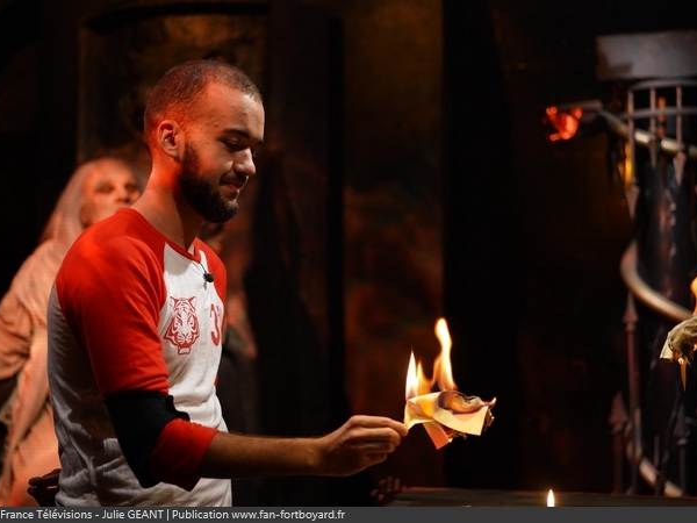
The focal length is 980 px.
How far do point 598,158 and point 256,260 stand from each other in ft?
5.21

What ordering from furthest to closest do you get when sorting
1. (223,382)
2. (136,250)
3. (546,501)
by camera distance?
(223,382) → (546,501) → (136,250)

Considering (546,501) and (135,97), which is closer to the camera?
(546,501)

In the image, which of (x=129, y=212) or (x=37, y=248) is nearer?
(x=129, y=212)

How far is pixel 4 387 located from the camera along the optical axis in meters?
3.95

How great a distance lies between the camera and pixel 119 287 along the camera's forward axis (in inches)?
64.8

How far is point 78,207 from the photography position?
150 inches

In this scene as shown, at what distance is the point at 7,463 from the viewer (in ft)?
12.4

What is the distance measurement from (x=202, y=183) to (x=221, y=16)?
227 centimetres

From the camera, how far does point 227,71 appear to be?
1885 millimetres

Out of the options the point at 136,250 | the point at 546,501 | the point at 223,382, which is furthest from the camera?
the point at 223,382

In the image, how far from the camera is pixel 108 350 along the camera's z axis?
5.33 feet

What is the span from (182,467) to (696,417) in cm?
292

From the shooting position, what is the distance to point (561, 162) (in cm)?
433

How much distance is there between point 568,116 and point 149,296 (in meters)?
2.96

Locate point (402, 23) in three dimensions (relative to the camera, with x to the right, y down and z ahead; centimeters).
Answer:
(22, -98, 404)

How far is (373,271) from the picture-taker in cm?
405

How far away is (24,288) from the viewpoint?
12.7 feet

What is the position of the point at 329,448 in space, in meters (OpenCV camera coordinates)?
(-0.03, 0.30, 1.56)

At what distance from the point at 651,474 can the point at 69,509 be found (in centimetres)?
284

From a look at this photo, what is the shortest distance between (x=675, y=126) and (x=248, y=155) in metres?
2.62

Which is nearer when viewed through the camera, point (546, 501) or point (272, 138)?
point (546, 501)

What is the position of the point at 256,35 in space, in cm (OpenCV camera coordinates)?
(-38, -92, 396)
